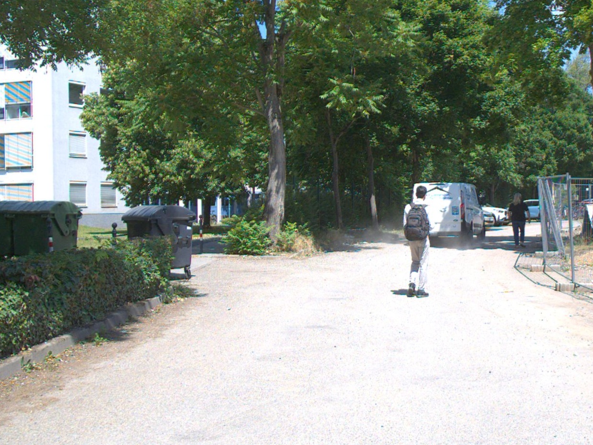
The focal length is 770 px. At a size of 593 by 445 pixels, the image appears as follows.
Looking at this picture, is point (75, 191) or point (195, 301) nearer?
point (195, 301)

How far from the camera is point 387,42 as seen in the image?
23246 mm

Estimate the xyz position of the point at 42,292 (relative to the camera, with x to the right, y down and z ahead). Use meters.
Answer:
(-2.46, 0.64, 7.80)

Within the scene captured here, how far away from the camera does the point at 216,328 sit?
32.0 feet

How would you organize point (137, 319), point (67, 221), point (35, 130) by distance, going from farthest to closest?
1. point (35, 130)
2. point (67, 221)
3. point (137, 319)

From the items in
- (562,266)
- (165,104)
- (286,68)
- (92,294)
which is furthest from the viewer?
(286,68)

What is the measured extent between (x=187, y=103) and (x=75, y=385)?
17177 millimetres

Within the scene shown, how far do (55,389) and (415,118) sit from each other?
97.7ft

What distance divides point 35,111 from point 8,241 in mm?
34131

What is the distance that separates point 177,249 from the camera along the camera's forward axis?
616 inches

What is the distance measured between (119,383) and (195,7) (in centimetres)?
560

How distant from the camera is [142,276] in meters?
11.1

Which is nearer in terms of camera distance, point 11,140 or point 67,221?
point 67,221

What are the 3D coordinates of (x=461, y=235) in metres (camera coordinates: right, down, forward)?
(5.25, 0.42, 24.35)

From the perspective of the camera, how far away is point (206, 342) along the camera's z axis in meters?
8.68

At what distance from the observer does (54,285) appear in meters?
8.18

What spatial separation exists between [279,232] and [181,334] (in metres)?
12.2

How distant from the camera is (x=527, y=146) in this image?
5580 centimetres

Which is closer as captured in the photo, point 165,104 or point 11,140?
point 165,104

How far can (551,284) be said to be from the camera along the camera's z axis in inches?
565

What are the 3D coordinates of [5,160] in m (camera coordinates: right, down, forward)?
(-18.54, -3.81, 51.47)

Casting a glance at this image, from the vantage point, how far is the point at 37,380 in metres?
6.81

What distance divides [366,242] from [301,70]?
6188 mm
